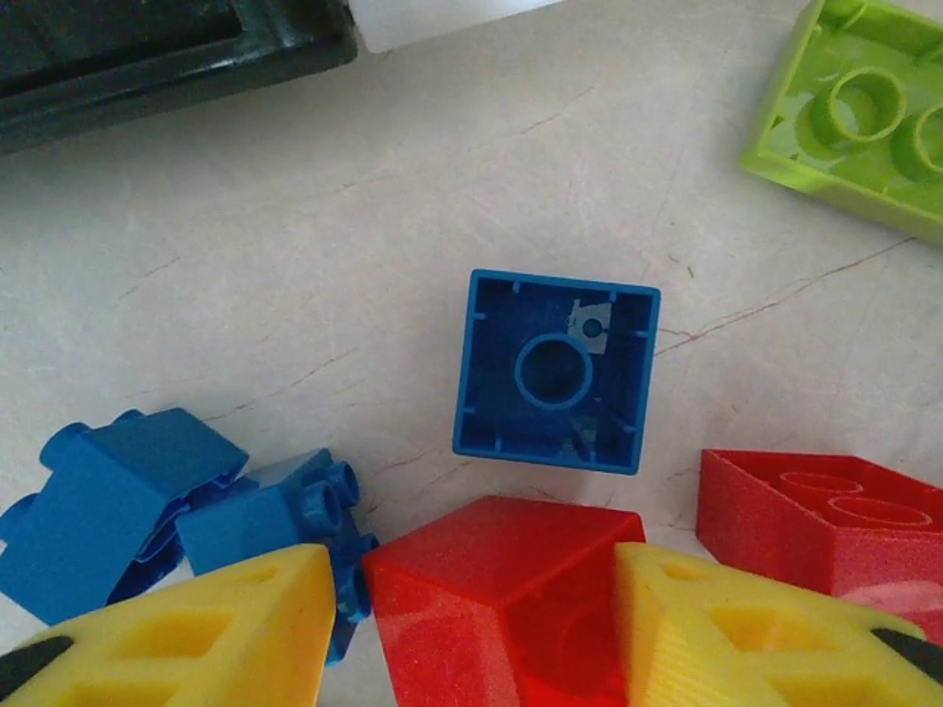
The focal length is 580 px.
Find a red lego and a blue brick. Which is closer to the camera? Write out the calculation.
Red lego: at (492, 597), depth ≈ 7.6 cm
Blue brick: at (557, 354), depth ≈ 10.1 cm
Comparison: 7.6 < 10.1
Answer: red lego
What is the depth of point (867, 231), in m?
0.115
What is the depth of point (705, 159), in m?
0.116
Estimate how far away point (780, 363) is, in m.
0.117
